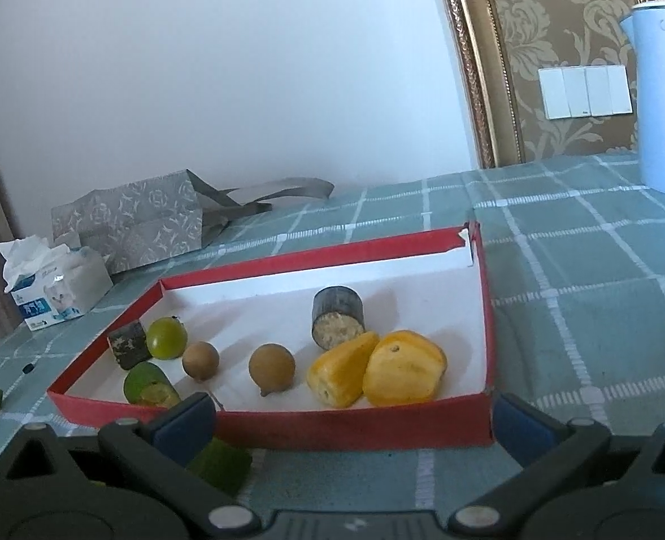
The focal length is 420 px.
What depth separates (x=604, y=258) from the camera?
0.971 ft

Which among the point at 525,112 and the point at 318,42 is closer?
the point at 525,112

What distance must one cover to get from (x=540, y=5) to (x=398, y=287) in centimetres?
58.7

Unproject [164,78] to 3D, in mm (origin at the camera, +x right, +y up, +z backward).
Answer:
(-363, 414, -792)

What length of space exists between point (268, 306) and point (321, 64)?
1.853ft

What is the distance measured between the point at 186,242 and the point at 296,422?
44.2cm

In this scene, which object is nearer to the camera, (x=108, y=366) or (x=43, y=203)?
(x=108, y=366)

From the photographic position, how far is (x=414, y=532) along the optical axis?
0.166 feet

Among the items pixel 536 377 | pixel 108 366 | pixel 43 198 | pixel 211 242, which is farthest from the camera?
pixel 43 198

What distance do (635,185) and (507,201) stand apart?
176 millimetres

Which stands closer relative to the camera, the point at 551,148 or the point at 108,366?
the point at 108,366

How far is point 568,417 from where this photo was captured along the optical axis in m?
0.174

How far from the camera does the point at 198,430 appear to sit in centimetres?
10.9

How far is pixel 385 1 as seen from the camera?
667mm

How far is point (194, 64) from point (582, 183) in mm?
749

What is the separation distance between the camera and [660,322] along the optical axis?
208mm

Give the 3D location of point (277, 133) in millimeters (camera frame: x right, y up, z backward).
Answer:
(-111, 273, -810)

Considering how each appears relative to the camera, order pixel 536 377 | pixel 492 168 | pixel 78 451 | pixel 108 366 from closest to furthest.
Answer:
pixel 78 451, pixel 536 377, pixel 108 366, pixel 492 168

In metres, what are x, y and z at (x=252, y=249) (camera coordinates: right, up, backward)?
(-0.101, 0.026, -0.529)

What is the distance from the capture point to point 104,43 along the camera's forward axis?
2.530 ft

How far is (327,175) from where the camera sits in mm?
828

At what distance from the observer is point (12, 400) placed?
343 mm

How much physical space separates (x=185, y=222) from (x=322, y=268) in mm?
301
